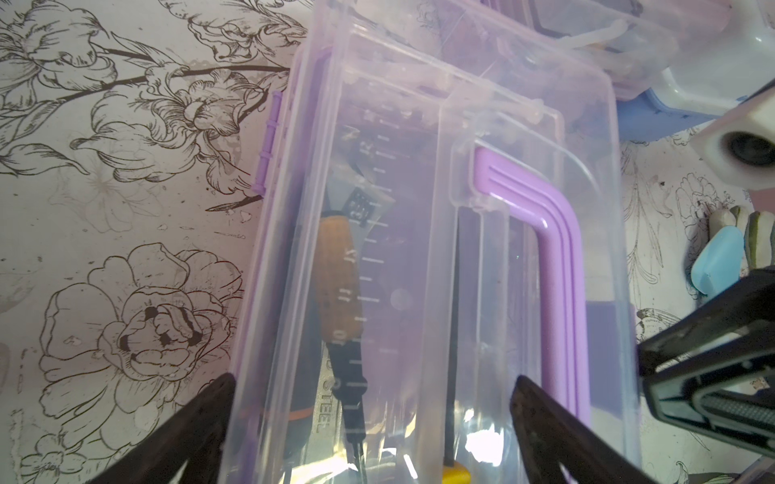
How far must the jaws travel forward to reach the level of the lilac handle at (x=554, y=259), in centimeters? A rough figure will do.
2 cm ahead.
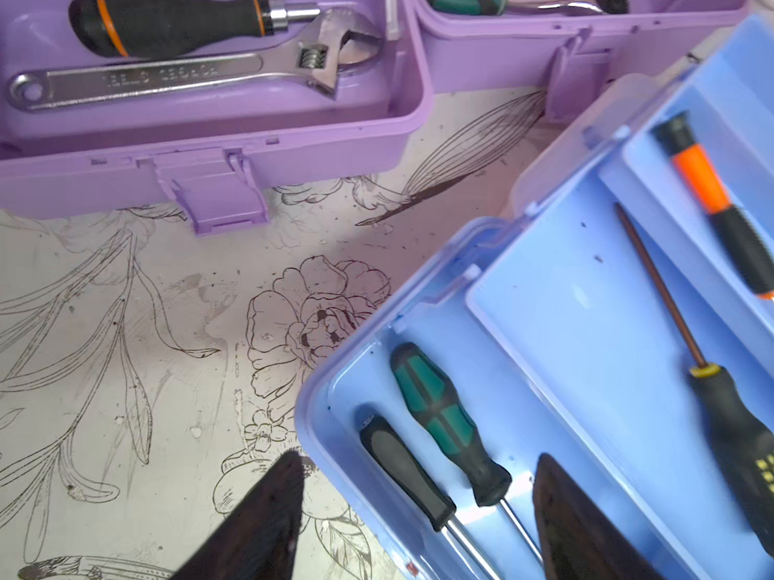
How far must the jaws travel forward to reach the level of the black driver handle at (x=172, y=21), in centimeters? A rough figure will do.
21 cm ahead.
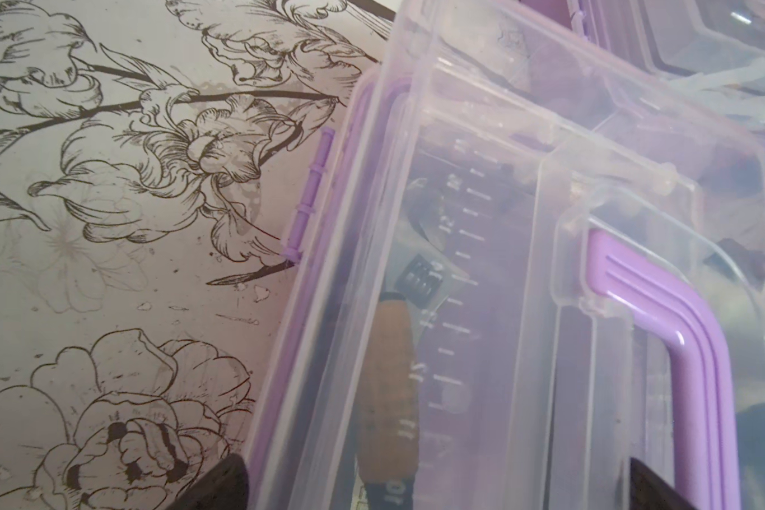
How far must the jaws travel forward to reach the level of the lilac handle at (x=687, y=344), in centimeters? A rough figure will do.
3 cm ahead.
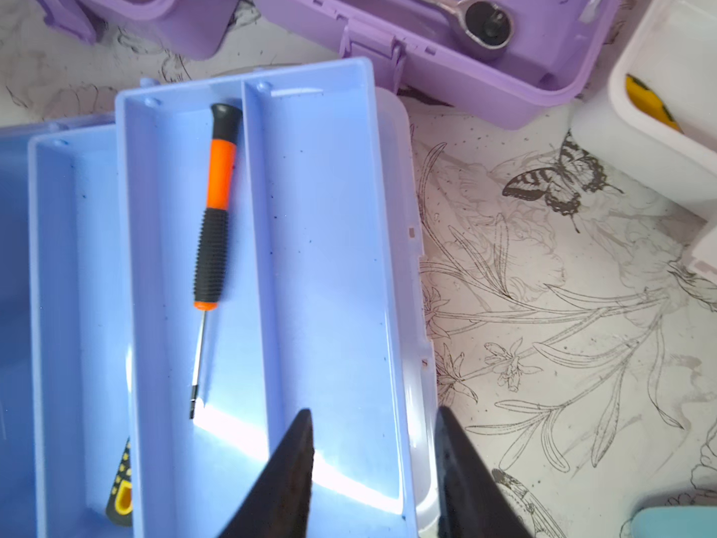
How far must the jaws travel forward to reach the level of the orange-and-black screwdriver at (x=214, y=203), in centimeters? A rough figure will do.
9 cm ahead.
